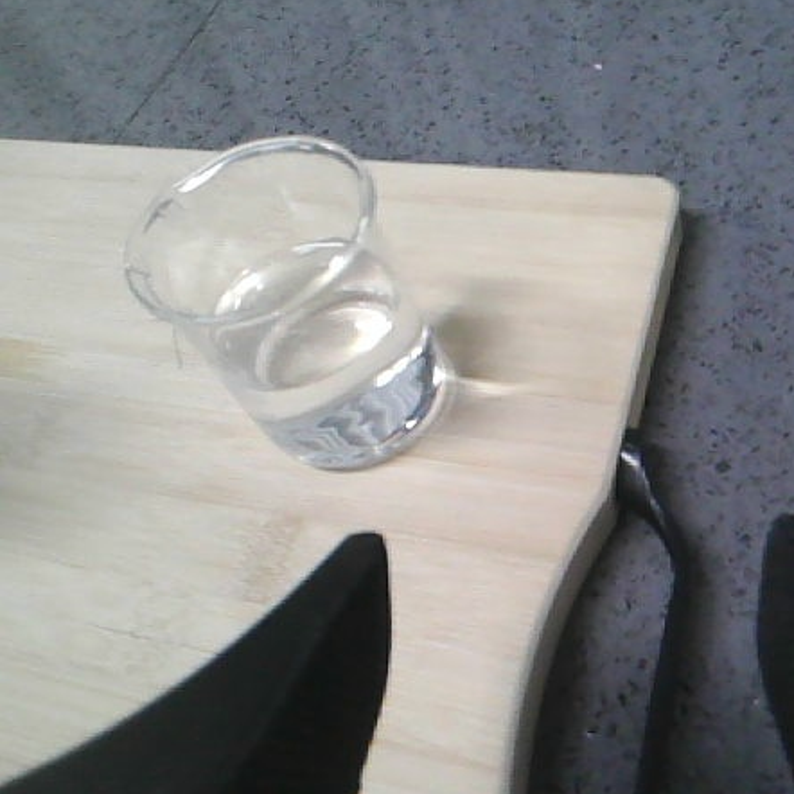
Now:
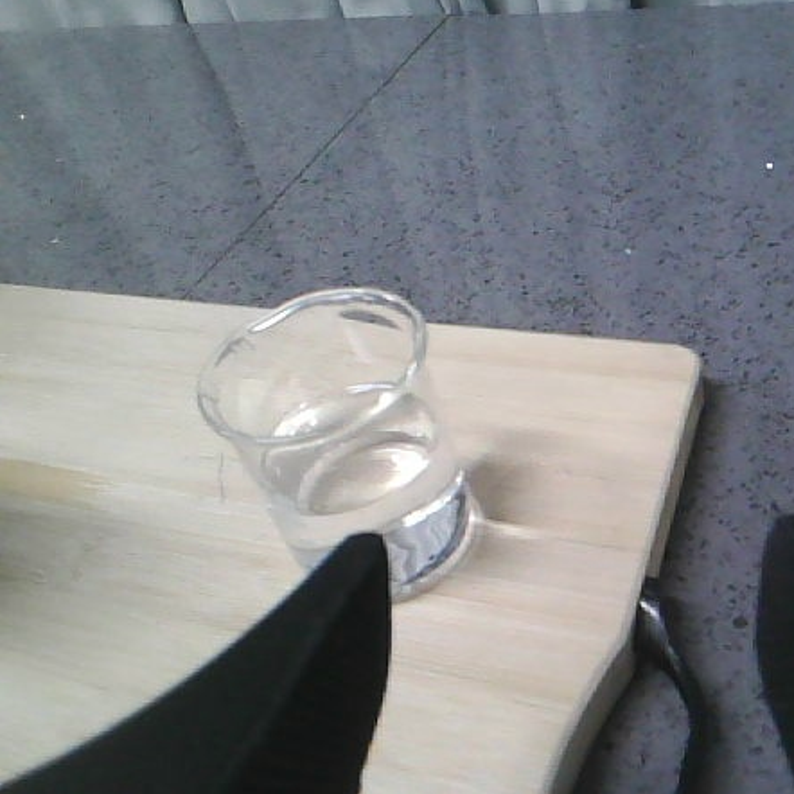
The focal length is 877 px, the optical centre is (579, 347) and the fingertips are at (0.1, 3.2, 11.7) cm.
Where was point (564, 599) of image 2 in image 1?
[542, 455]
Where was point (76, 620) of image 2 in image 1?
[41, 499]
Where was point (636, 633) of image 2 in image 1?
[618, 485]
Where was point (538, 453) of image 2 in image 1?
[508, 303]
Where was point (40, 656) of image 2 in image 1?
[11, 537]
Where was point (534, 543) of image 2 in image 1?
[508, 399]
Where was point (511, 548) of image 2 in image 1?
[485, 406]
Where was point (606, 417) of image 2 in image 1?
[579, 261]
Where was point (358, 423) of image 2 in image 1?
[309, 292]
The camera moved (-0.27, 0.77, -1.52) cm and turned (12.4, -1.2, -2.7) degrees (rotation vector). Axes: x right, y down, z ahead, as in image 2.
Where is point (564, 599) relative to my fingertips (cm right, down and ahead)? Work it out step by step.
Match in image 1: (542, 455)
Lens distortion: small
With the camera's turn undone = (542, 455) rotated by (-12.4, 1.2, 2.7) degrees = (549, 654)
Shift in y = 654 - 599 = 55 px
Pixels from centre = 654 - 347 = 307 px
Depth = (focal length * move down - pixels from centre * move ahead) / shift = (877 * 0.77 - 307 * (-1.52)) / 55 = (675.29 - (-466.64)) / 55 = 1141.93 / 55 = 20.8 cm
Right of the camera = (x - centre x) * depth / focal length = (564 - 579) * 20.8 / 877 = -0.4 cm
Down from the camera = (y - centre y) * depth / focal length = (599 - 347) * 20.8 / 877 = 6.0 cm
From the fingertips = (right, down, depth) - fingertips = (-0.4, 6.0, 20.8) - (0.1, 3.2, 11.7) = (-0.5, 2.8, 9.1) cm
Is that point where the fingertips would close? no
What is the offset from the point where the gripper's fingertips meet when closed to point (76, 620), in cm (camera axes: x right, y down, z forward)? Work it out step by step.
Match in image 1: (41, 499)
Lens distortion: small
With the camera's turn undone = (41, 499) rotated by (-12.4, 1.2, 2.7) degrees = (23, 675)
Shift in y = 675 - 620 = 55 px
Pixels from centre = 675 - 347 = 328 px
Depth = (focal length * move down - pixels from centre * move ahead) / shift = (877 * 0.77 - 328 * (-1.52)) / 55 = (675.29 - (-498.56)) / 55 = 1173.85 / 55 = 21.3 cm
Right of the camera ~ -12.1 cm
Down from the camera ~ 6.5 cm
From the fingertips = (right, down, depth) - fingertips = (-12.1, 6.5, 21.3) - (0.1, 3.2, 11.7) = (-12.2, 3.3, 9.6) cm
Is that point where the fingertips would close? no
